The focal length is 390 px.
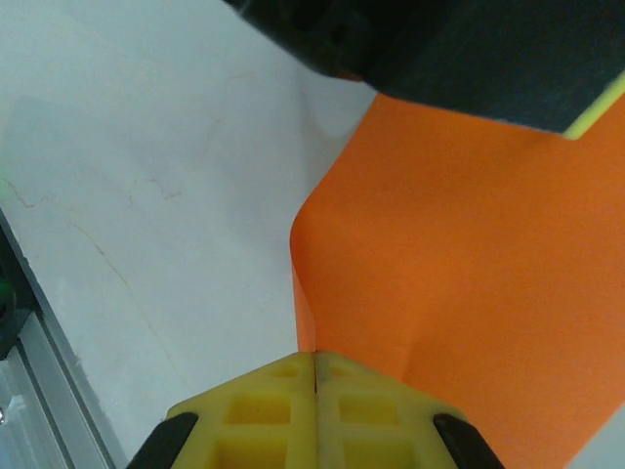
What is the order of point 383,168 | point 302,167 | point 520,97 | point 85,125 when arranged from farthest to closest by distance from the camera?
point 85,125 > point 302,167 > point 383,168 > point 520,97

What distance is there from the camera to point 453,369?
9.6cm

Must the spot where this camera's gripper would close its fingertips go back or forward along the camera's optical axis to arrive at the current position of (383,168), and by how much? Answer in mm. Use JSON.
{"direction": "forward", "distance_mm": 20}

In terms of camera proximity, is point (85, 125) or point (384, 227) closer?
point (384, 227)

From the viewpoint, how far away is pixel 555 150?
0.278 feet

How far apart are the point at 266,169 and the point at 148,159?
7.1cm

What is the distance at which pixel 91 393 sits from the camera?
195 mm

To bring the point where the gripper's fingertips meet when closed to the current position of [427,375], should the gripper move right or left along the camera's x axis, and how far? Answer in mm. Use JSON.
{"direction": "right", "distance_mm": 29}

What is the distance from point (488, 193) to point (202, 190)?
116 millimetres

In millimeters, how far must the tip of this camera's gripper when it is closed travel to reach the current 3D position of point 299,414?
30

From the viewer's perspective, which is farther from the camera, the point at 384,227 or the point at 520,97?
the point at 384,227

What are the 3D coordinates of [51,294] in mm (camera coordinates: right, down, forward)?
(-150, 35, 220)

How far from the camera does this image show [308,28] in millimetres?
50

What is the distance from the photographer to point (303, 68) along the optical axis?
14.3cm

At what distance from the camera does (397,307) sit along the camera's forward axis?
9.9cm

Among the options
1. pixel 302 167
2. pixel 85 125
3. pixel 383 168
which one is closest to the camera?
pixel 383 168

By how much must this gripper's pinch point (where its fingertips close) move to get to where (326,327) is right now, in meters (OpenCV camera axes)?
(0.003, -0.007, 0.016)

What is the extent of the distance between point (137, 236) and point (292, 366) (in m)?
0.132

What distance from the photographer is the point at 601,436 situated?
0.302 ft

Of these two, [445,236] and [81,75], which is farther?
[81,75]

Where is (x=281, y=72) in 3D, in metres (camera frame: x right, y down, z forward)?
(-0.011, -0.062, 0.147)

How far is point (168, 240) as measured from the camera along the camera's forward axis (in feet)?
0.568

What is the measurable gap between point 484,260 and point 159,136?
154mm

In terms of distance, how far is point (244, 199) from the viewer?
15.3 centimetres

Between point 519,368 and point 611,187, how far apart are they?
4.5cm

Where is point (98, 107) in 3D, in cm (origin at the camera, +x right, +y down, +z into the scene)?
(-11.7, -6.9, 20.9)

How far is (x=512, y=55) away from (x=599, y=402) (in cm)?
8.0
